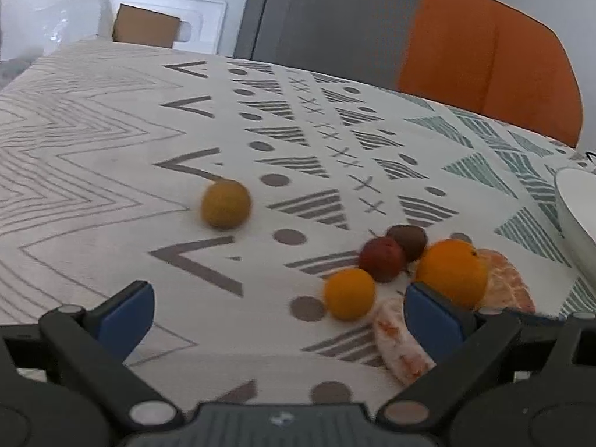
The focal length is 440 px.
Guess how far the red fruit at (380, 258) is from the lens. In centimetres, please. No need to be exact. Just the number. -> 22
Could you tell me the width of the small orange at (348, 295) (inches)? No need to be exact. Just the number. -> 1
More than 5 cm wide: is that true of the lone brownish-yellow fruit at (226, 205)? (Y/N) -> N
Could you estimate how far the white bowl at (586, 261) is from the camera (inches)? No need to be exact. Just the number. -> 11
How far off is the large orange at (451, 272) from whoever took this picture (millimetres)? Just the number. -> 209
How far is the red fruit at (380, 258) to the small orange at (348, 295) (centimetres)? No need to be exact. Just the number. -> 4
